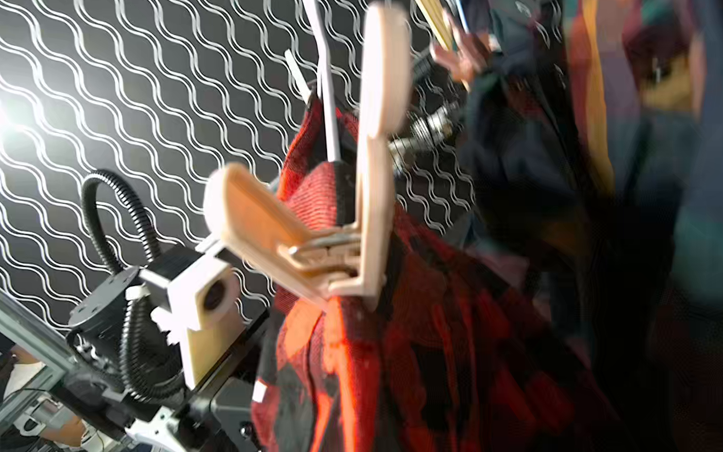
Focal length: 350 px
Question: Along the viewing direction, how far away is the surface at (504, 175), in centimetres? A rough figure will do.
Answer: 30 centimetres.

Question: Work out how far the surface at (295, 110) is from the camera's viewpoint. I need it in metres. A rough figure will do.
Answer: 0.67 metres.

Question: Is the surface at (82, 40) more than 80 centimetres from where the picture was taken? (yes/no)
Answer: No.

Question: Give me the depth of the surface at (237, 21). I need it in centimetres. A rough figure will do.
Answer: 61 centimetres.

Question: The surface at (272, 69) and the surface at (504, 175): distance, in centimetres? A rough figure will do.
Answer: 51 centimetres.

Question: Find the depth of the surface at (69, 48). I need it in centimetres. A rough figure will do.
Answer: 55 centimetres.

